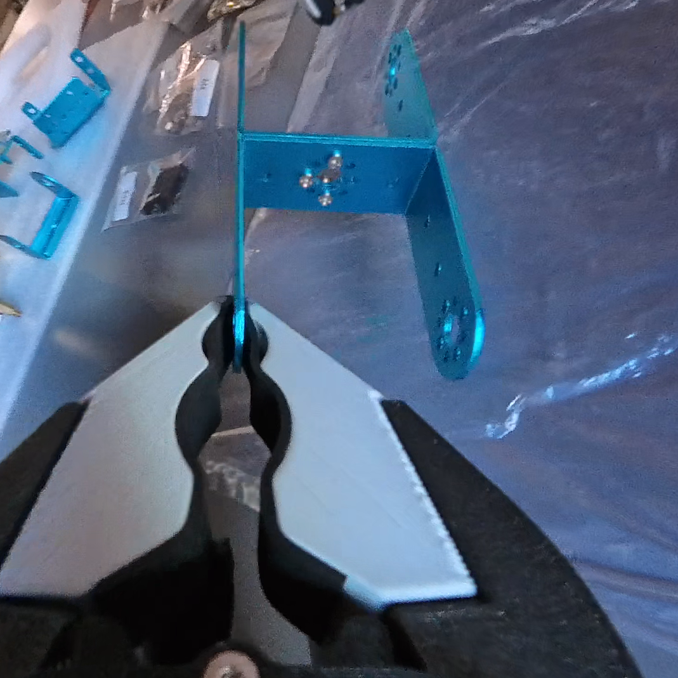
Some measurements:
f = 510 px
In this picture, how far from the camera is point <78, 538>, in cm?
6.3 cm.
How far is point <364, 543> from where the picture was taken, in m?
0.071 m.
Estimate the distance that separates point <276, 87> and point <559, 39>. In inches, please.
4.7 in.
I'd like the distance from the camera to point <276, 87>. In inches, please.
9.8 in.
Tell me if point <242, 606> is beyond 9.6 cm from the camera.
Yes.
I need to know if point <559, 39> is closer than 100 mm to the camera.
No.
